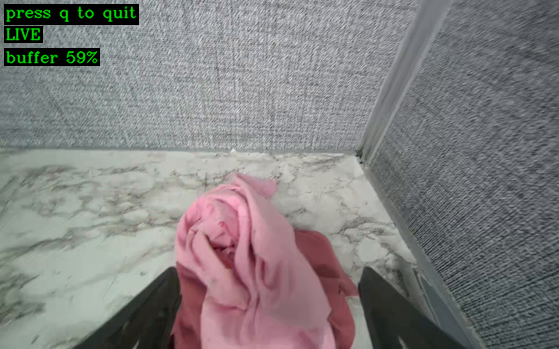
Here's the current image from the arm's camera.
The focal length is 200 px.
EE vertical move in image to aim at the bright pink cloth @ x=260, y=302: down
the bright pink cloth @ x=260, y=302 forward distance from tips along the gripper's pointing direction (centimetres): 5
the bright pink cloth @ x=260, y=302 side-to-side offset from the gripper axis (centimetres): left 1
